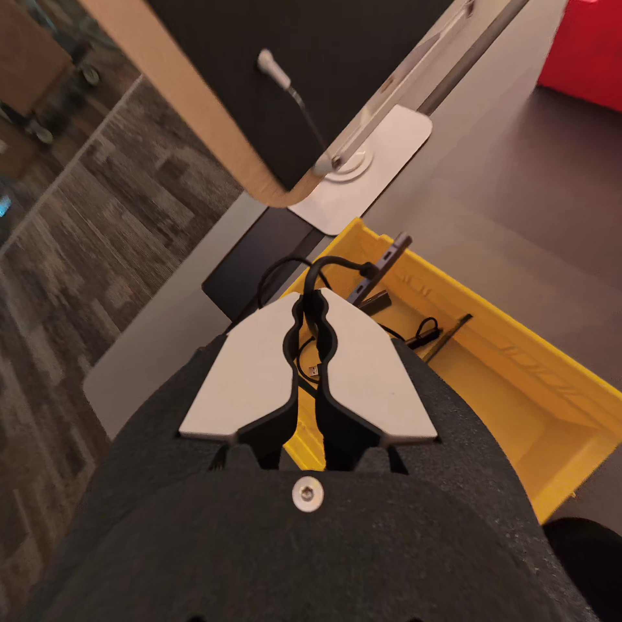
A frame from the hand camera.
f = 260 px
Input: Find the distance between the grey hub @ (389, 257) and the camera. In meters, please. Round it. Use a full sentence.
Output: The grey hub @ (389, 257) sits 0.20 meters from the camera.
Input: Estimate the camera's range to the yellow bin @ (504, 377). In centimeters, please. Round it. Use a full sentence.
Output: Along the camera's viewing axis, the yellow bin @ (504, 377) is 28 centimeters out.
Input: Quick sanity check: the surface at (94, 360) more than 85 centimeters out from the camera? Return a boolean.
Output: true
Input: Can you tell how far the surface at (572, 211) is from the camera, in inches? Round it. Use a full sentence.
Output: In camera coordinates, the surface at (572, 211) has a depth of 12 inches.
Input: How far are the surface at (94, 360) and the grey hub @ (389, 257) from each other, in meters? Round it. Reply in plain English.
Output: Straight-line distance, the surface at (94, 360) to the grey hub @ (389, 257): 1.79 meters.
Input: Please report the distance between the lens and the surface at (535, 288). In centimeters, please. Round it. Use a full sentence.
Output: From the lens, the surface at (535, 288) is about 30 centimeters away.
